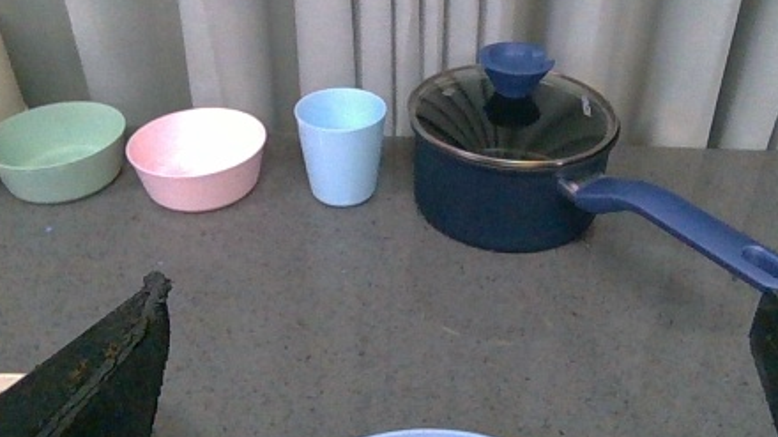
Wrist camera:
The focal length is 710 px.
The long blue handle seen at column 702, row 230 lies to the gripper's right.
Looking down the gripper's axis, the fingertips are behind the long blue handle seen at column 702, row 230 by 0.28 m.
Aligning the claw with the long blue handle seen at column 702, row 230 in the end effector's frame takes 0.18 m right and 0.19 m down.
